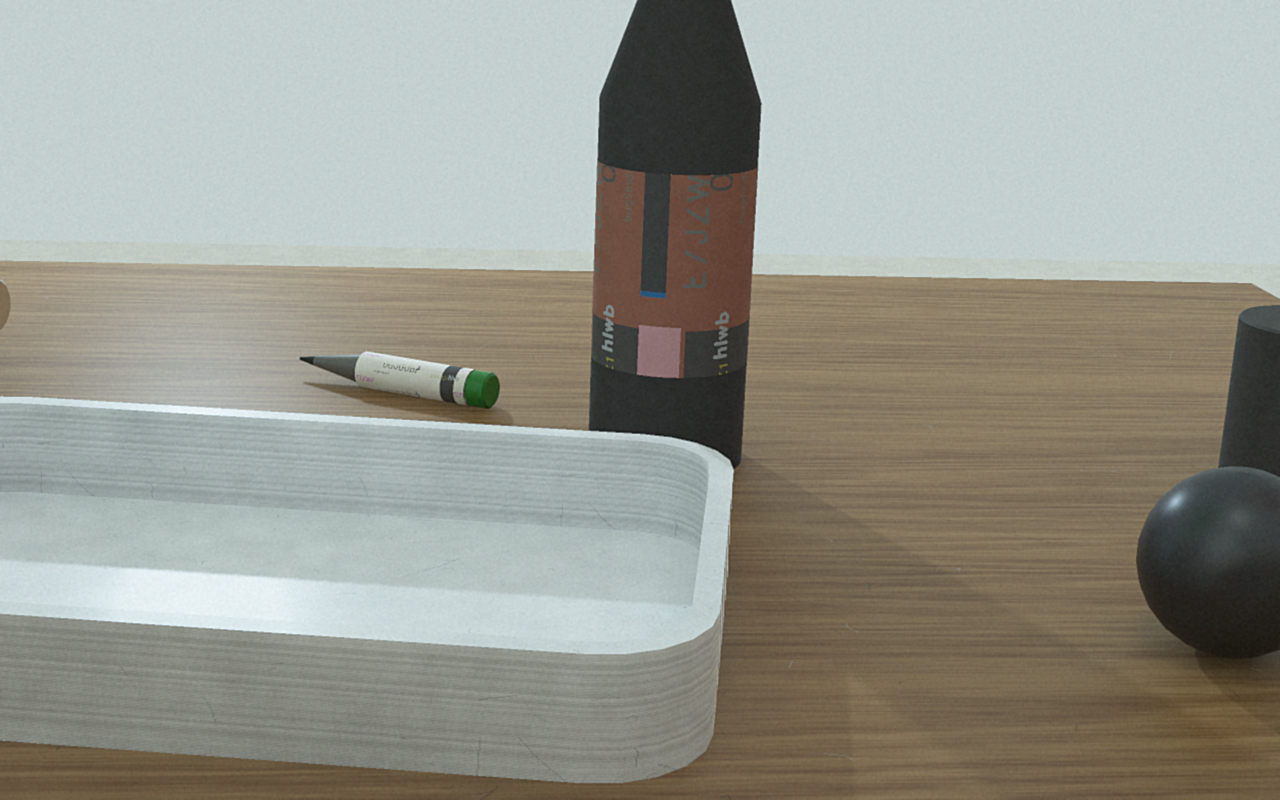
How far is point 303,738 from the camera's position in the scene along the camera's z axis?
45.8cm

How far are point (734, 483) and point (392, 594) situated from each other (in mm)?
167

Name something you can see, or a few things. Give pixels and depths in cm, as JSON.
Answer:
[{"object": "marker", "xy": [414, 377], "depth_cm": 76.4}]

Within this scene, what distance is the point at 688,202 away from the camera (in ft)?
2.136

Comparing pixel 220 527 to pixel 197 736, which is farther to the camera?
pixel 220 527

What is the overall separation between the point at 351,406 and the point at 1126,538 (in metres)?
0.316

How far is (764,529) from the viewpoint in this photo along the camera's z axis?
63.5 centimetres

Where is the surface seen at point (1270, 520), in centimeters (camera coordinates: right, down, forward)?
(17.9, 3.4, 51.8)

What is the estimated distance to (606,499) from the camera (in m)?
0.617

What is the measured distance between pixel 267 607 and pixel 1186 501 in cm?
27.3

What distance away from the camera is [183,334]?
855mm

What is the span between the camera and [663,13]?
2.117 ft

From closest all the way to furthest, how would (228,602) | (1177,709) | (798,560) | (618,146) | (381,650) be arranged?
1. (381,650)
2. (1177,709)
3. (228,602)
4. (798,560)
5. (618,146)

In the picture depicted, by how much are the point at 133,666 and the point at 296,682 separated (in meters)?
0.042

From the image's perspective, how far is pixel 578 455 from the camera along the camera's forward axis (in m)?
0.614

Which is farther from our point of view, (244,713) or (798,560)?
(798,560)

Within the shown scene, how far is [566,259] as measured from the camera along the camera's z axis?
17.107ft

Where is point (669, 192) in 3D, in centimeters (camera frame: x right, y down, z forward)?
(1.1, -7.4, 65.0)
